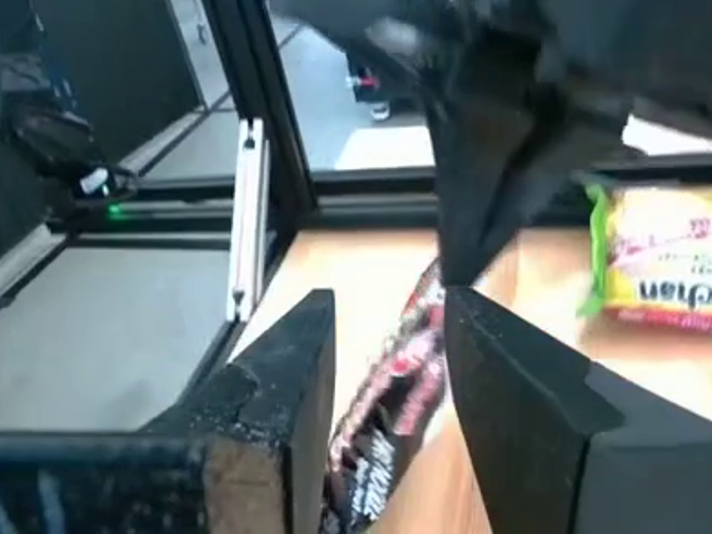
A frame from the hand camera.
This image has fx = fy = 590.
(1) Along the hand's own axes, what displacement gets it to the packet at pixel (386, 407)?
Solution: right by 1.4 cm; down by 11.0 cm; forward by 10.8 cm
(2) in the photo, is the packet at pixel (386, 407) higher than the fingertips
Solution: no
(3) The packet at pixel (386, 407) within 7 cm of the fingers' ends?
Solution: no
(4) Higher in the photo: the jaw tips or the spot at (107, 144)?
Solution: the spot at (107, 144)
